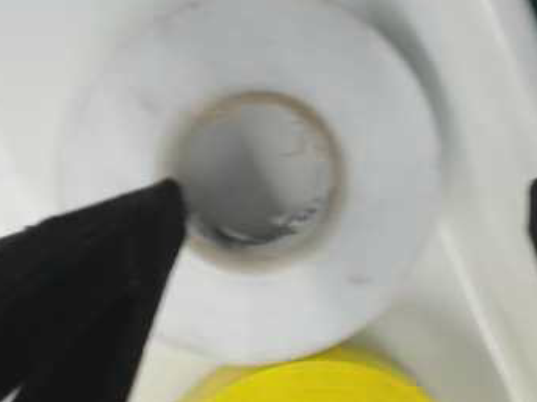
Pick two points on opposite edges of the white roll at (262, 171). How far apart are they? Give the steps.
Real size ~ 7.5 cm
Endpoints: (156, 23), (368, 319)
Apparent size = sqrt((368 - 156)**2 + (319 - 23)**2) = 364 px
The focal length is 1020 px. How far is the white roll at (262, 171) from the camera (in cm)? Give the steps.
Depth = focal length * real size / apparent size = 1020 * 7.5 / 364 = 21.0 cm
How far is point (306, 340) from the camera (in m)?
0.213
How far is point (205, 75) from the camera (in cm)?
20.6
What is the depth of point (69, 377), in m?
0.127
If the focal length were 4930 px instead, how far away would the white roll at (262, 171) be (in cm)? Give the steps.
Depth = focal length * real size / apparent size = 4930 * 7.5 / 364 = 101.6 cm
